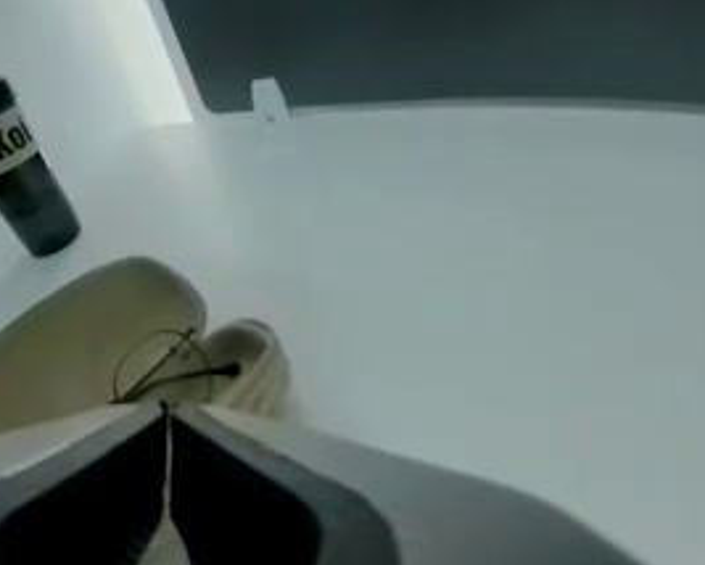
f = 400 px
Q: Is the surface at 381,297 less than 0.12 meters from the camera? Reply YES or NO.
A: NO
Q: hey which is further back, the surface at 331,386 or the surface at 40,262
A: The surface at 40,262 sits farther back.
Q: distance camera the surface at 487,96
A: The surface at 487,96 sits about 0.377 meters away.
